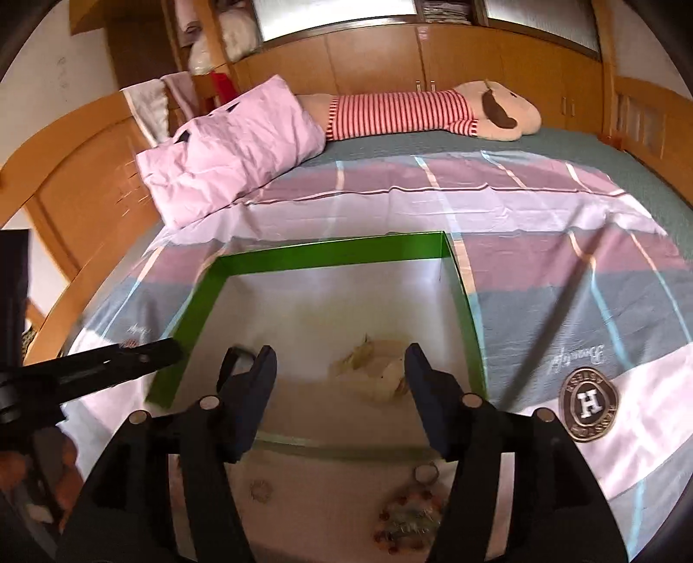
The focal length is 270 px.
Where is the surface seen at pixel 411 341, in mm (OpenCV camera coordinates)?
(71, 60, 263)

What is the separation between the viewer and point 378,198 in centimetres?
49.3

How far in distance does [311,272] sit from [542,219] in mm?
400

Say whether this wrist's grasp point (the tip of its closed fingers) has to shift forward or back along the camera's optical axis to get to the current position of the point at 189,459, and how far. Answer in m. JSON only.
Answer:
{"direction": "back", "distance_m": 0.081}

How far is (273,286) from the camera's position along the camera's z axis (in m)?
0.343

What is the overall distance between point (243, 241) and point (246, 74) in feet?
3.421

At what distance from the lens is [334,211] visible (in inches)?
19.33

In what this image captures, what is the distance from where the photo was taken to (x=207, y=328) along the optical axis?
287mm

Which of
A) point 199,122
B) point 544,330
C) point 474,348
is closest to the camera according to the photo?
point 474,348

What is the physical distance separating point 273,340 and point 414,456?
19.7cm

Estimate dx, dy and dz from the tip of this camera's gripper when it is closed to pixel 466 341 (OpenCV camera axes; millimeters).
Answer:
(100, 11, 67)

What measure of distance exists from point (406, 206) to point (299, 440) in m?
0.401

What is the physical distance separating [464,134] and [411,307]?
0.786m

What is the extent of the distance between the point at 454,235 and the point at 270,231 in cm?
32.4

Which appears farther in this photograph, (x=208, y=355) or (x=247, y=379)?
(x=208, y=355)

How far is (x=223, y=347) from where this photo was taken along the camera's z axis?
306mm

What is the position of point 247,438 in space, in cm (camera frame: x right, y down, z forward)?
(-2.9, 4.8, 6.9)

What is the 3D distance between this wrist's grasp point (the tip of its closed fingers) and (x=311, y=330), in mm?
174

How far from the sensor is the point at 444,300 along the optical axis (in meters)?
0.288

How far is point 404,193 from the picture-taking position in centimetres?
49.1

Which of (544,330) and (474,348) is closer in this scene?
(474,348)

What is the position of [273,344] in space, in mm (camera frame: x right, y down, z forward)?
(-78, 71, 292)

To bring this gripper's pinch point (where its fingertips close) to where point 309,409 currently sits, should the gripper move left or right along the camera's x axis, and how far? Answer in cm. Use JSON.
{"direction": "left", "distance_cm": 3.2}

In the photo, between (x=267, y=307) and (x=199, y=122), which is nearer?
(x=267, y=307)

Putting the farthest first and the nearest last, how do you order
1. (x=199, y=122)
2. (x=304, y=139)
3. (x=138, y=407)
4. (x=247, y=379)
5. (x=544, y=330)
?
(x=304, y=139)
(x=199, y=122)
(x=138, y=407)
(x=544, y=330)
(x=247, y=379)

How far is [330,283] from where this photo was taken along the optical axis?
32.8 centimetres

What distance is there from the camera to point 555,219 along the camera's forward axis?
352mm
